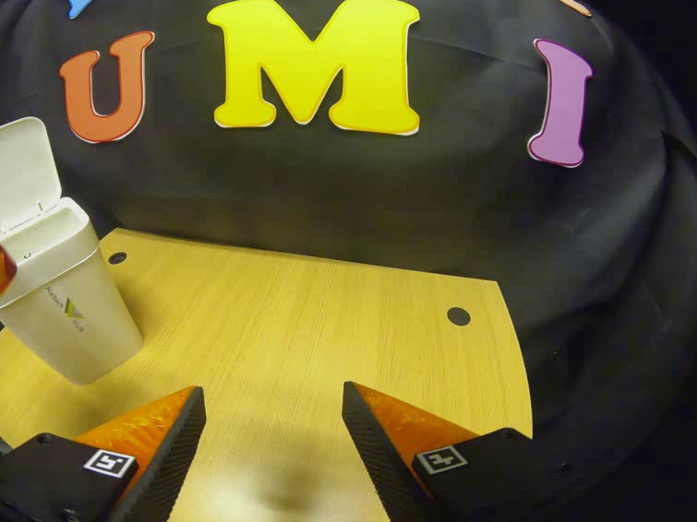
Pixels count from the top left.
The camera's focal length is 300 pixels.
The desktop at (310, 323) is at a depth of 572mm.
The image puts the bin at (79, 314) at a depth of 287mm.
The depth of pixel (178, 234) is 715mm.
